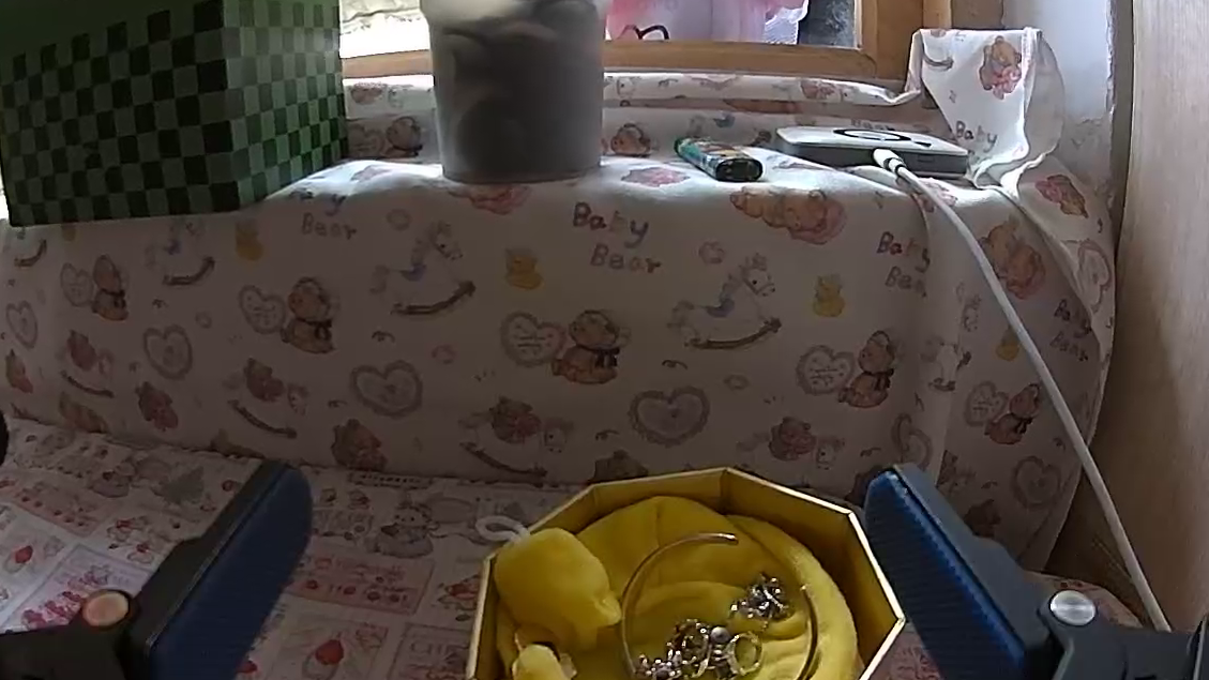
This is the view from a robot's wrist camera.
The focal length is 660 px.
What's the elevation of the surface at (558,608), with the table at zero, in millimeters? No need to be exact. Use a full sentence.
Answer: The surface at (558,608) is 38 mm above the table.
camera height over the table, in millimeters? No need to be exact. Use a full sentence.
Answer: The lens's height over the table is 183 mm.
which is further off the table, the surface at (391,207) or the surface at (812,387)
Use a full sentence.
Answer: Of the surface at (391,207) and the surface at (812,387), the surface at (391,207) is higher.
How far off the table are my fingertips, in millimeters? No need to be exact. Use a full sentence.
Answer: To bring its tips level with the table, the hand must descend 110 mm.
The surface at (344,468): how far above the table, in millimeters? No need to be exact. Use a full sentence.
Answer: The surface at (344,468) is 0 mm above the table.
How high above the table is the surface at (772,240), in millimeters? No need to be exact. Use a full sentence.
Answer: Measured up from the table, the surface at (772,240) is at 122 mm.
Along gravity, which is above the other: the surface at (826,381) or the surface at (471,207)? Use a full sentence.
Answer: Of the surface at (826,381) and the surface at (471,207), the surface at (471,207) is higher.
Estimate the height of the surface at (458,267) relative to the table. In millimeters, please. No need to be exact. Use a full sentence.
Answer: Relative to the table, the height of the surface at (458,267) is 107 mm.
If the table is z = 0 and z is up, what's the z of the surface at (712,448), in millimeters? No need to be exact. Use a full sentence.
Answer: Measured up from the table, the surface at (712,448) is at 21 mm.
